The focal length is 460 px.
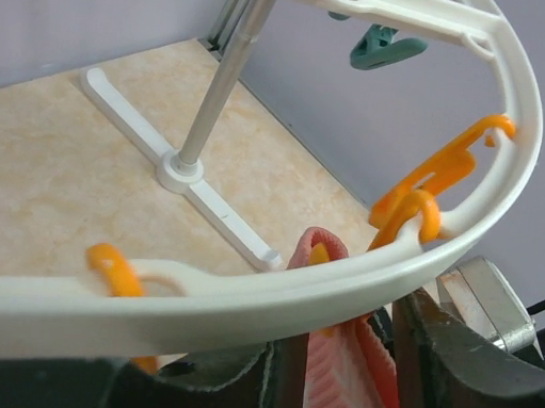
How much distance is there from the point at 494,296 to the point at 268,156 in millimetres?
623

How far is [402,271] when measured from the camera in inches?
3.92

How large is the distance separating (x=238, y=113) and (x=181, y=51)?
146mm

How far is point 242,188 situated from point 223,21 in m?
0.36

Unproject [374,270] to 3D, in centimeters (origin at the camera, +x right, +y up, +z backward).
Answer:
(2.2, -1.4, -9.8)

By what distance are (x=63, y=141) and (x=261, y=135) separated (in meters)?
0.31

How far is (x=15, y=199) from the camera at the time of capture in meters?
0.56

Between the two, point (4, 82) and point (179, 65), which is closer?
point (4, 82)

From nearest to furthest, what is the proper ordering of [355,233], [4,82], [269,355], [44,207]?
[269,355] → [44,207] → [4,82] → [355,233]

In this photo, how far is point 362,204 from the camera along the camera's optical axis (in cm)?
84.9

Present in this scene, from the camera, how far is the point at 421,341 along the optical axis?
8.3 cm

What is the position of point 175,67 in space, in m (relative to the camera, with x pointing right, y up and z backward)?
(-0.156, 0.226, -0.807)

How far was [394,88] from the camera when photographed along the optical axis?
0.78 meters

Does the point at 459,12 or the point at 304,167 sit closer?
the point at 459,12

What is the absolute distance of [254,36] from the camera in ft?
1.60

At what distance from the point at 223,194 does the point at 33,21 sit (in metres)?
0.31

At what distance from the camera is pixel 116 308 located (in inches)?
3.43

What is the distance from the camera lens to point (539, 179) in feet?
2.27

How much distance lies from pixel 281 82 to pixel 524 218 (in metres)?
0.52

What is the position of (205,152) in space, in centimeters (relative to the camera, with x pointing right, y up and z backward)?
(-9.8, 7.7, -72.8)

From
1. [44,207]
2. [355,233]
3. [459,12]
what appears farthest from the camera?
[355,233]

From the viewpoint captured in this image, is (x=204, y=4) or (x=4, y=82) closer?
(x=4, y=82)

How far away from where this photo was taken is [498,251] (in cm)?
79.0
